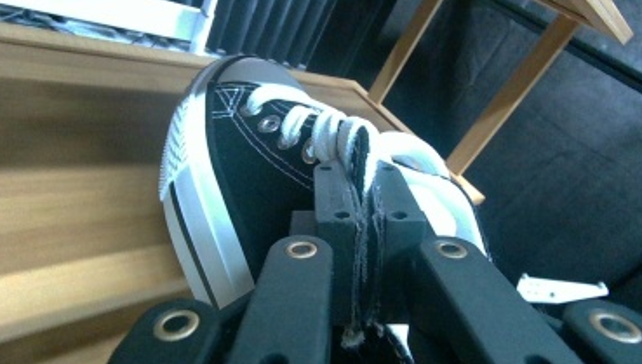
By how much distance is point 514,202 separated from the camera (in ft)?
4.19

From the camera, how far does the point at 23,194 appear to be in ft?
0.54

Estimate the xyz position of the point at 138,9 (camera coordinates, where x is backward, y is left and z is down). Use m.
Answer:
(-1.555, 0.764, -0.720)

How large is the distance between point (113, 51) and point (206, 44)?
171.4cm

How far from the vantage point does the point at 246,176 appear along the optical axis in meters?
0.13

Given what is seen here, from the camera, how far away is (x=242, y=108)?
0.527 feet

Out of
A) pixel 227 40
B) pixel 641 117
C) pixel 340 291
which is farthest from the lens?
pixel 227 40

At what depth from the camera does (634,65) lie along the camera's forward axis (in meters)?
1.04

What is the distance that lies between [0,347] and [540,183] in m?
1.37

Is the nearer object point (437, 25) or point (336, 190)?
point (336, 190)

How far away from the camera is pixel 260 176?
0.14 m

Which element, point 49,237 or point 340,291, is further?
point 49,237

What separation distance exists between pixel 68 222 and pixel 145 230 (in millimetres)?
31

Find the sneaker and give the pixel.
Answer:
(230, 162)

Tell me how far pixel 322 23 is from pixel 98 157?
5.272 feet

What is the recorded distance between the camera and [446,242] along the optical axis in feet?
0.25

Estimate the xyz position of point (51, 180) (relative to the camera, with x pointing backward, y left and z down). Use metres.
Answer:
(-0.176, 0.128, -0.001)

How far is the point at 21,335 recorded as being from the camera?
4.89 inches
